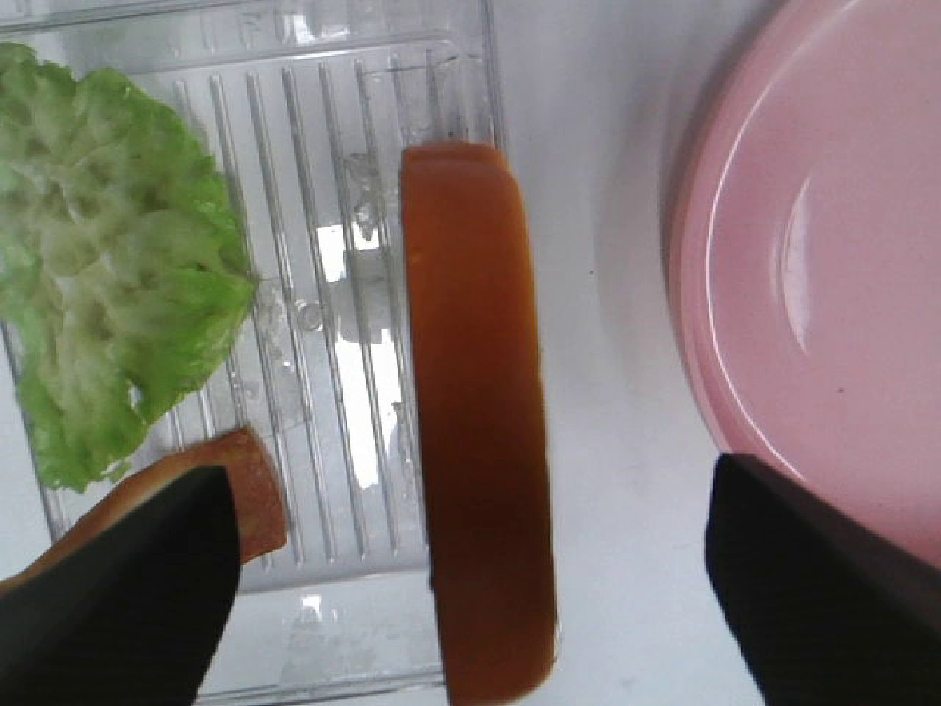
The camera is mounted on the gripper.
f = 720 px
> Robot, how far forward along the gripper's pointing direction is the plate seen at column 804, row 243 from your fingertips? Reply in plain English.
The plate seen at column 804, row 243 is 124 mm ahead.
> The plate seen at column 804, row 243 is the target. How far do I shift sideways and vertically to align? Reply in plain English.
The move is 110 mm right and 13 mm up.
